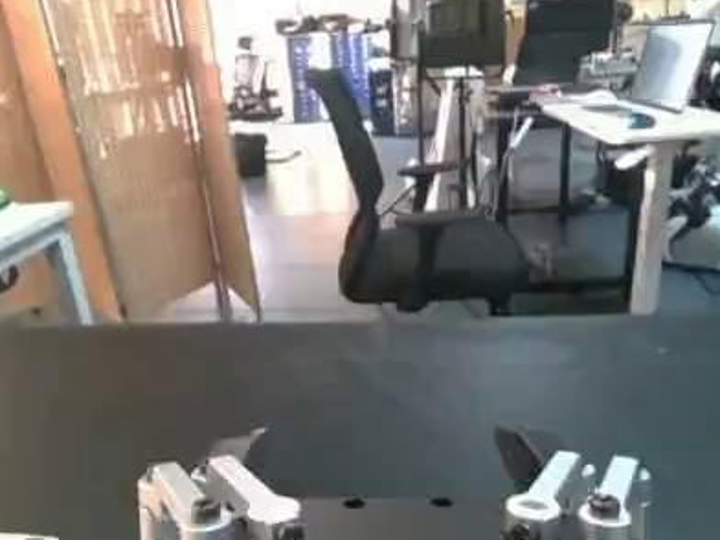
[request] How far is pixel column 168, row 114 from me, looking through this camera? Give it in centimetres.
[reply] About 245.3 cm.
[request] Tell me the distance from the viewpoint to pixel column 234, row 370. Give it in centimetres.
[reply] About 55.1 cm.
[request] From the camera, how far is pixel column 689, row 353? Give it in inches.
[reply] About 20.3 in.
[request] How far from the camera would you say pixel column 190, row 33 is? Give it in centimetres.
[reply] About 222.1 cm.
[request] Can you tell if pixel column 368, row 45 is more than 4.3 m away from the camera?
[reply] Yes.
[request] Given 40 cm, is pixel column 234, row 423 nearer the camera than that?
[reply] No.
